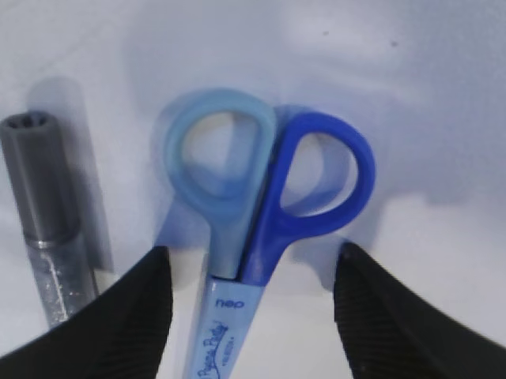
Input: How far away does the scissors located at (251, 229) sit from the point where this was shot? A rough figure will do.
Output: approx. 11 centimetres
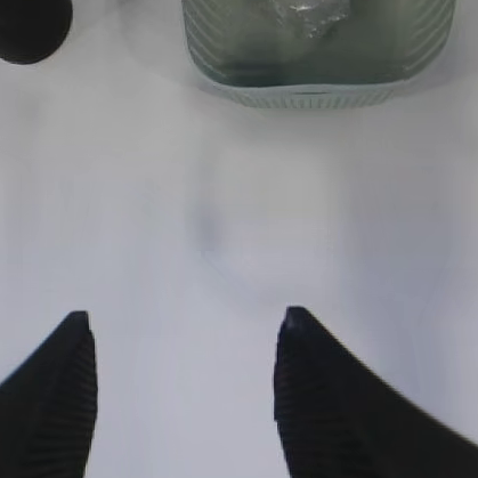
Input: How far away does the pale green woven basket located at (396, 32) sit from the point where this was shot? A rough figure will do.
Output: approx. 39 centimetres
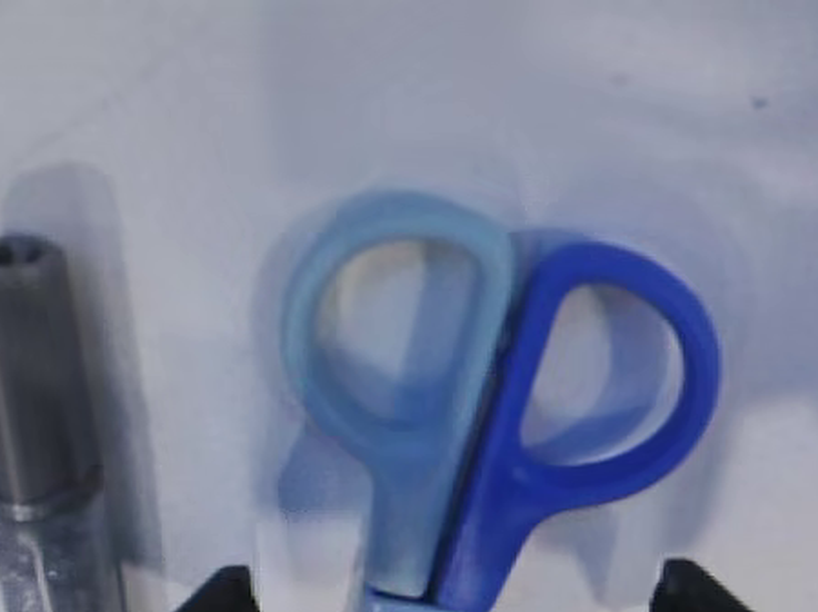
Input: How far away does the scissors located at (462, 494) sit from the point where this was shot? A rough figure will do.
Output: approx. 12 centimetres
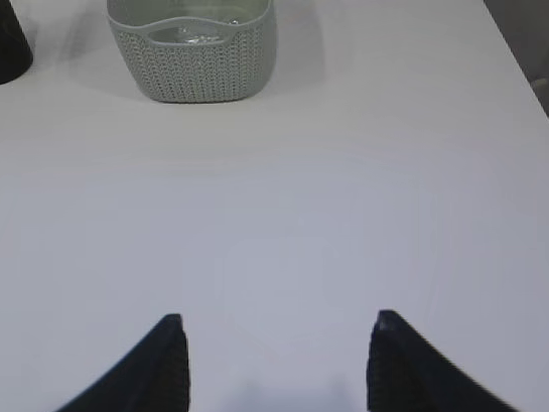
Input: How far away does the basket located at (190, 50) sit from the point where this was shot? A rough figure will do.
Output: approx. 45 centimetres
